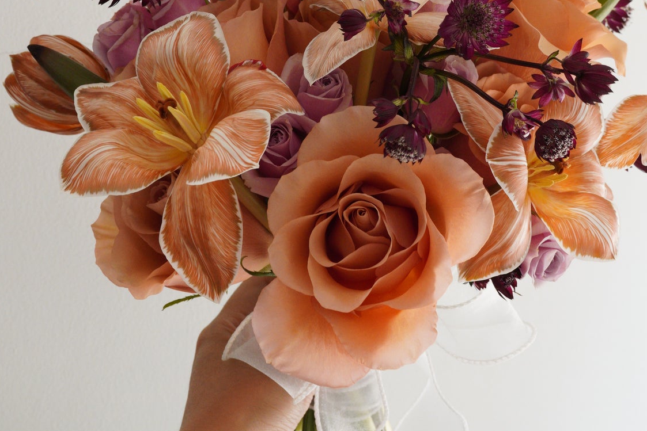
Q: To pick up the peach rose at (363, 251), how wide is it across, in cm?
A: 10.9 centimeters.
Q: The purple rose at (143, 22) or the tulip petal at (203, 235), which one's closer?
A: The tulip petal.
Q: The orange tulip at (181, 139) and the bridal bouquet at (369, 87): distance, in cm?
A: 9.2 centimeters.
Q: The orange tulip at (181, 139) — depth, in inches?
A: 15.5 inches.
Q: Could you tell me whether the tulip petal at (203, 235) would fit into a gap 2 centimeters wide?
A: No.
